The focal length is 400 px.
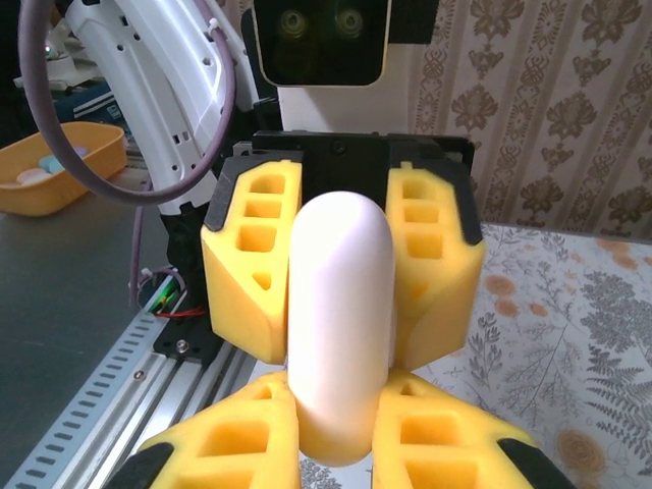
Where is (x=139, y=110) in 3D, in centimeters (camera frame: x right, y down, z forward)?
(-17.1, -12.1, 35.6)

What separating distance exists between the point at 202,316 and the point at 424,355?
391mm

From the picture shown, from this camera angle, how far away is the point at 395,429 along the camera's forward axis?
0.225 feet

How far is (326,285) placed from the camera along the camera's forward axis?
7.3 centimetres

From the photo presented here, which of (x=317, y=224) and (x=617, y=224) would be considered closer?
(x=317, y=224)

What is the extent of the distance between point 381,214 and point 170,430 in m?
0.06

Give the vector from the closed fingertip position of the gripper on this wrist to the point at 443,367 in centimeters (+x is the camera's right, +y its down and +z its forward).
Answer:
(12.3, 9.7, 33.5)

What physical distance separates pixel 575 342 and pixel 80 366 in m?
0.55

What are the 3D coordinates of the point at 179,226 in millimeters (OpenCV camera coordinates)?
(-149, -17, 395)

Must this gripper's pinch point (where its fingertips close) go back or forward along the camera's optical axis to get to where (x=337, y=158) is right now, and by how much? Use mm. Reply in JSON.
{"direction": "forward", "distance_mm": 56}

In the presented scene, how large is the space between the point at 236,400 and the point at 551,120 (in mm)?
674

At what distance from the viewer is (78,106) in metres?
0.87

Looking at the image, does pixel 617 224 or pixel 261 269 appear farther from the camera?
pixel 617 224

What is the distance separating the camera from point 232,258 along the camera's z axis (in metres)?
0.10

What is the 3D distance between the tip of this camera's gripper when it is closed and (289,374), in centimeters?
1.6

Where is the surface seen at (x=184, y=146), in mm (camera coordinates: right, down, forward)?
(-134, -91, 368)

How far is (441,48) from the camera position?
0.57 m

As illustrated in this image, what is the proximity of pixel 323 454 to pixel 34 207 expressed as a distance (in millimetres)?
743

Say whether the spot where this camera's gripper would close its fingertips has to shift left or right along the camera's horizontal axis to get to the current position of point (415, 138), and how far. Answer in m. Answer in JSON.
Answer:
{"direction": "right", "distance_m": 0.031}

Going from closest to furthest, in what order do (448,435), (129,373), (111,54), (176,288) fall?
(448,435)
(111,54)
(129,373)
(176,288)

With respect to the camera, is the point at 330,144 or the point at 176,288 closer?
the point at 330,144

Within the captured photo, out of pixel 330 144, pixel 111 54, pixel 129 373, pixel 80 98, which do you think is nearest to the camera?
pixel 330 144

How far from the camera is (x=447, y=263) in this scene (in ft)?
0.34

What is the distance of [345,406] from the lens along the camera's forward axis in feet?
0.25

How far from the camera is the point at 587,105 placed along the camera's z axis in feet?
1.91

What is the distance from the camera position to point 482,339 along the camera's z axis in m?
0.46

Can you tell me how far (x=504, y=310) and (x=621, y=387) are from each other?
0.14 metres
